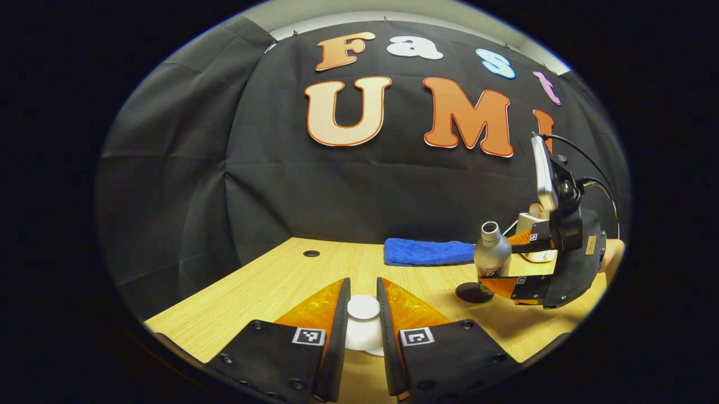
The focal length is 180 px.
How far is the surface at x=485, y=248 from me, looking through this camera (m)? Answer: 0.20
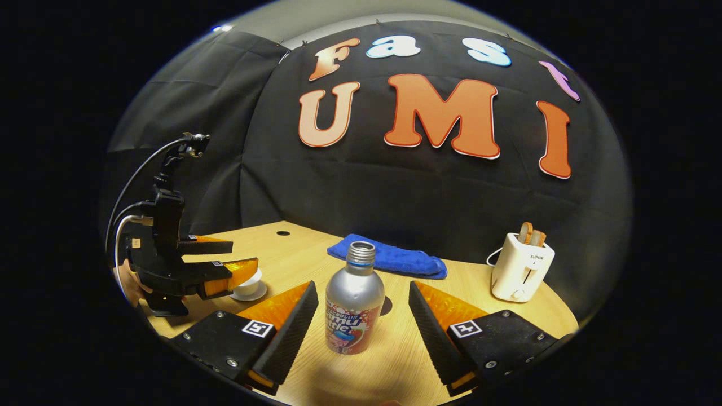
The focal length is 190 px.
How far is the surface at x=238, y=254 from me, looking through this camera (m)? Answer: 0.37
